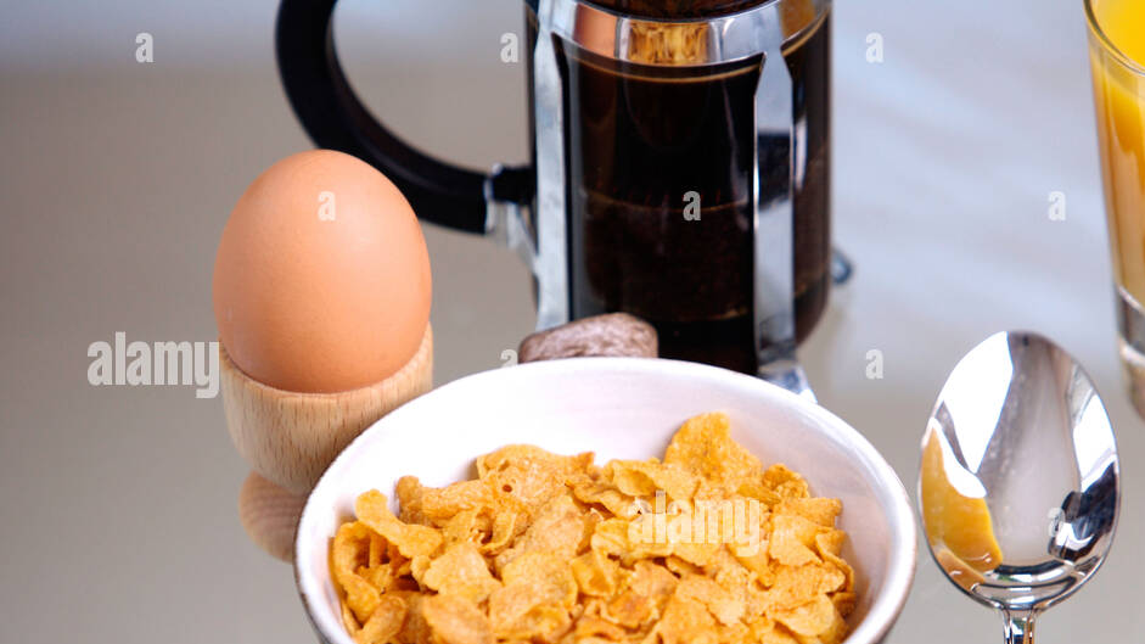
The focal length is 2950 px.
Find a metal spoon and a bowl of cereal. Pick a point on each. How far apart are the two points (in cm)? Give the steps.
Metal spoon: at (1019, 564), depth ≈ 64.7 cm
Bowl of cereal: at (607, 576), depth ≈ 60.9 cm
Offset in the image plane ≈ 8.9 cm
Depth offset = 64.7 - 60.9 = 3.8 cm
Total distance = √(offset in the image plane² + depth offset²) = √(8.9² + 3.8²) = 9.7 cm
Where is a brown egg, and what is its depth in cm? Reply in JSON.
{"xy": [323, 275], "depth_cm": 61.7}
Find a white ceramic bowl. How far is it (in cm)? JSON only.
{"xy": [612, 431], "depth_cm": 65.3}
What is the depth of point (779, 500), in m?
0.633
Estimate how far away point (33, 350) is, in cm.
73.1
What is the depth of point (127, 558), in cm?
69.5
